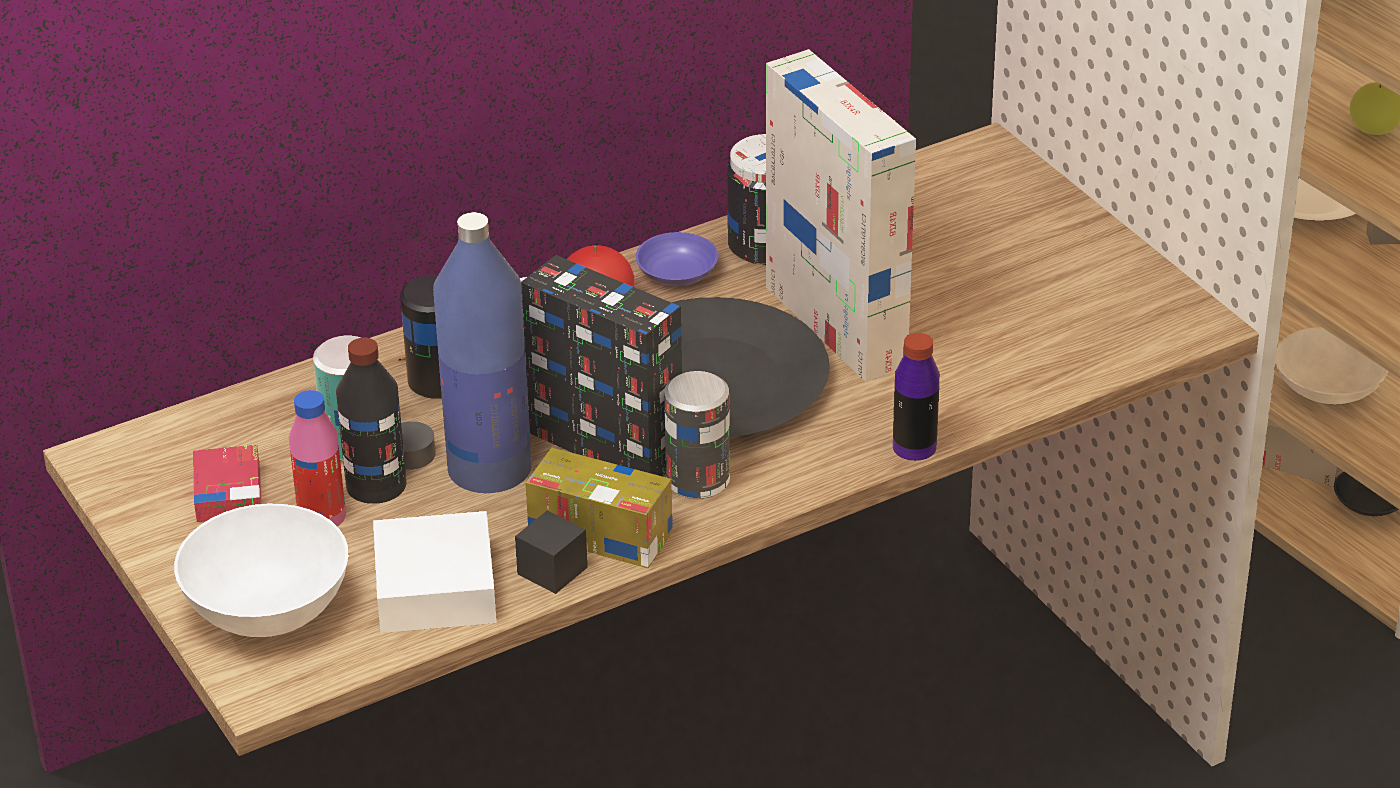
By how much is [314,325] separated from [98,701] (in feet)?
1.824

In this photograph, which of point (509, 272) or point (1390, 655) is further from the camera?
point (1390, 655)

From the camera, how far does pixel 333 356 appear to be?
125.73 inches

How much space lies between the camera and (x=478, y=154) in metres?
3.650

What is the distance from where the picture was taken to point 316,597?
2.984m

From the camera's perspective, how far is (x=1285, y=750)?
3.825 metres

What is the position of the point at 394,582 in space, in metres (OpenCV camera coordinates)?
(-0.298, 0.184, 3.027)

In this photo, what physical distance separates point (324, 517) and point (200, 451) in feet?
0.710

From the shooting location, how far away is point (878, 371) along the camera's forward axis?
10.986 feet

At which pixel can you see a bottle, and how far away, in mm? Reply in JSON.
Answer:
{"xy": [370, 427], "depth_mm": 3135}

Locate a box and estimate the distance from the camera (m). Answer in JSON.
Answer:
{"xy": [839, 212], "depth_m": 3.273}

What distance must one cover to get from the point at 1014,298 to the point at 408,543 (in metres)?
0.795

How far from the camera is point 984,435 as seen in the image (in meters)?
3.273

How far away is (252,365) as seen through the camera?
364.4cm

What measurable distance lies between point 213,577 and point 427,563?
21.7 cm

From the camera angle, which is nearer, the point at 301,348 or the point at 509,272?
the point at 509,272

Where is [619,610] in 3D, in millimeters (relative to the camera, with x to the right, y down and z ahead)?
(-105, 283, 4045)

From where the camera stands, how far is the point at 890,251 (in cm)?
325.9

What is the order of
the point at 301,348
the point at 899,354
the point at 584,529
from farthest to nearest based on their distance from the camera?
1. the point at 301,348
2. the point at 899,354
3. the point at 584,529
